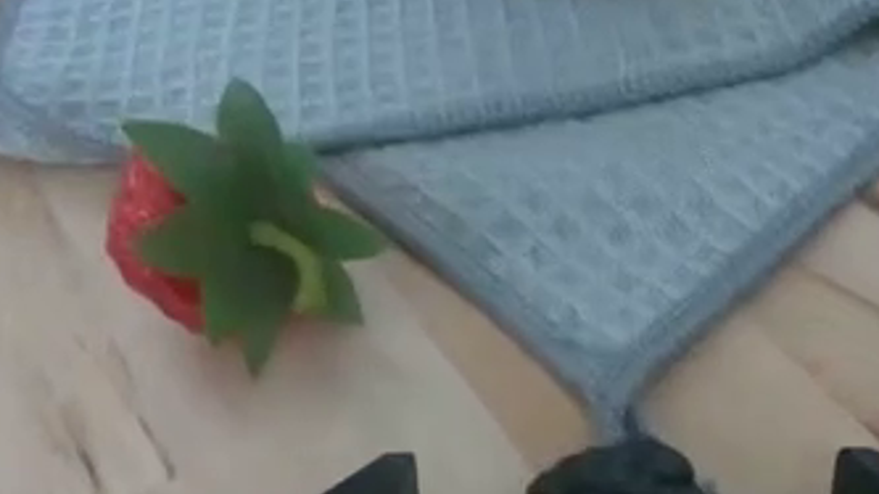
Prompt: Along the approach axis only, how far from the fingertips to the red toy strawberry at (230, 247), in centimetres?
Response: 2.4

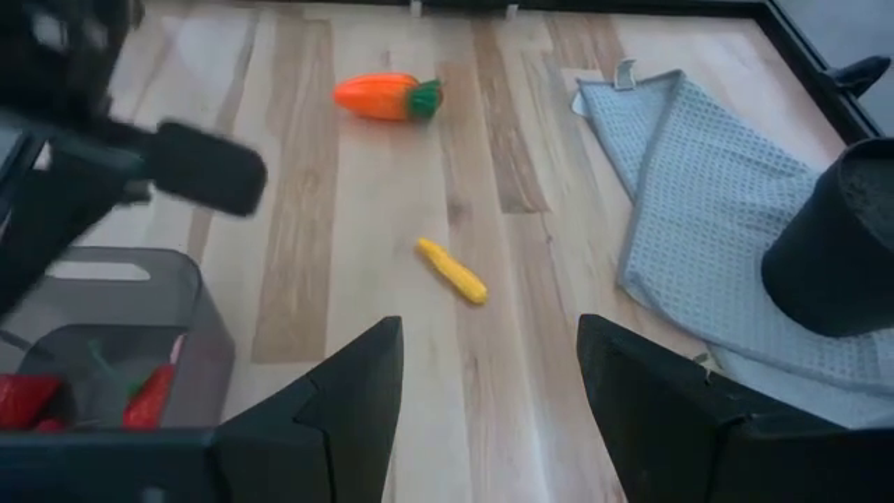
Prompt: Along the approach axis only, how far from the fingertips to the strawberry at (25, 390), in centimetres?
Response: 10.2

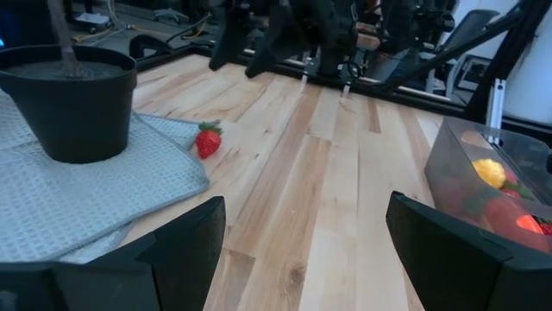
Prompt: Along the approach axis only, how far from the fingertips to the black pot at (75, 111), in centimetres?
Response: 16.9

